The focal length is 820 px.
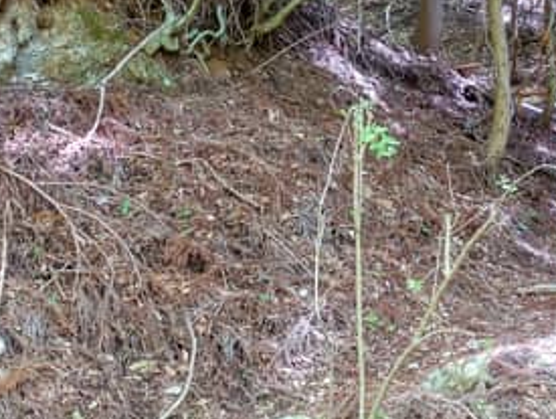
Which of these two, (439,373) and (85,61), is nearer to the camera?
(439,373)

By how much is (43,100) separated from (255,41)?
2.78m

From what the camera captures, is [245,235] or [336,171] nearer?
[245,235]

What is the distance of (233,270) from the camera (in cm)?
523

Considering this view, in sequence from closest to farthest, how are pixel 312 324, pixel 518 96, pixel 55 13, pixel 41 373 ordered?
1. pixel 41 373
2. pixel 312 324
3. pixel 55 13
4. pixel 518 96

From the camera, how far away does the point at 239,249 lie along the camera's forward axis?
17.8 feet

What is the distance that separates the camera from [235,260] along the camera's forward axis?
5334 millimetres

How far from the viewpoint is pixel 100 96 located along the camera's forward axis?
6.25 m

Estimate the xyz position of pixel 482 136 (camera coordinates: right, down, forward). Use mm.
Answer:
(2103, -762, 9132)

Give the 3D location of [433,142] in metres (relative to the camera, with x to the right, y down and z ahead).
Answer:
(1.47, -0.64, 8.34)

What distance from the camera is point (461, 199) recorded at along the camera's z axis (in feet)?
24.6

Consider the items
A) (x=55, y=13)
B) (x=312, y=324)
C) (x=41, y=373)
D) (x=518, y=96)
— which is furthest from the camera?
(x=518, y=96)

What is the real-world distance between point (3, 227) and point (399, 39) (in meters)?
9.07

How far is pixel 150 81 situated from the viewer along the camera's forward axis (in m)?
6.99

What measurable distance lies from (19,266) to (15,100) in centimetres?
176

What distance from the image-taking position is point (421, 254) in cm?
643

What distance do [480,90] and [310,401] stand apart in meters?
6.82

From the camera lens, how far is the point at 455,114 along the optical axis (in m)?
9.48

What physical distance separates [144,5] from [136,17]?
151mm

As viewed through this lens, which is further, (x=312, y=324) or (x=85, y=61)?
(x=85, y=61)

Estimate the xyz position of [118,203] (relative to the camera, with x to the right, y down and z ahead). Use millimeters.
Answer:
(-1040, -40, 5279)

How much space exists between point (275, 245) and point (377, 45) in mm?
5092

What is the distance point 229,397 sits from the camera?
4.58 m
